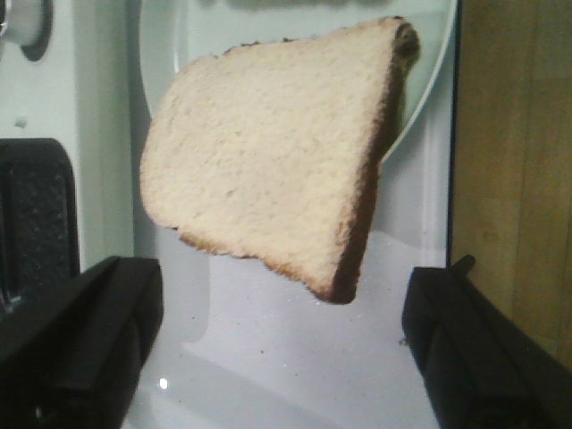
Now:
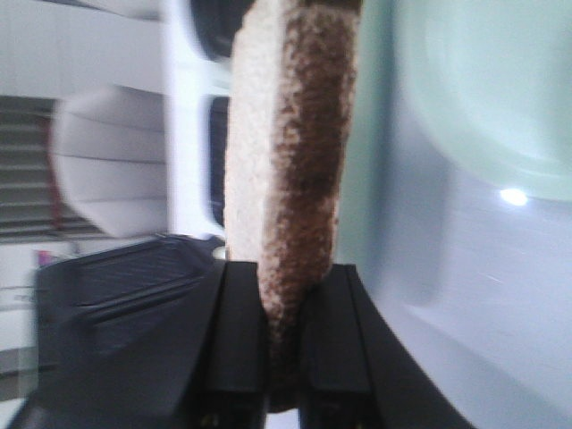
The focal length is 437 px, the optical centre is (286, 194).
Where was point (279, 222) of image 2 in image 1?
moved
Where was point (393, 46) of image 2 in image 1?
[135, 76]
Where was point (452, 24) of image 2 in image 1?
[181, 54]
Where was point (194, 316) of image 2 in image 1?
on the gripper
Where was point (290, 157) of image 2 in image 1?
moved
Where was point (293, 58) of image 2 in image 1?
moved
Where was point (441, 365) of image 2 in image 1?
[228, 394]
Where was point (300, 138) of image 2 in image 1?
moved
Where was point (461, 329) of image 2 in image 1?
[238, 352]
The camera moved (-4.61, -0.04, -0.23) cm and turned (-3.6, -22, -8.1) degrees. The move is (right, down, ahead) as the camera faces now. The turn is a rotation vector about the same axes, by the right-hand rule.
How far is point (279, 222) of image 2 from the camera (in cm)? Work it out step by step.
Match in image 1: it moved, so can't triangulate
Depth by eye ~ 8.8 cm
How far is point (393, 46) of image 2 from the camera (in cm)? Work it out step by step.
Match in image 1: (135, 76)
Lens distortion: small
Corrected for the turn = (135, 76) rotated by (3.6, 22, 8.1) degrees = (326, 44)
Disparity in x = 326 - 393 = -67 px
Pixels from centre = 326 - 286 = 40 px
Depth = (focal length * move right - pixels from centre * move ahead) / disparity = (437 * (-4.61) - 40 * (-0.23)) / (-67) = (-2014.57 - (-9.2)) / (-67) = -2005.37 / (-67) = 29.9 cm
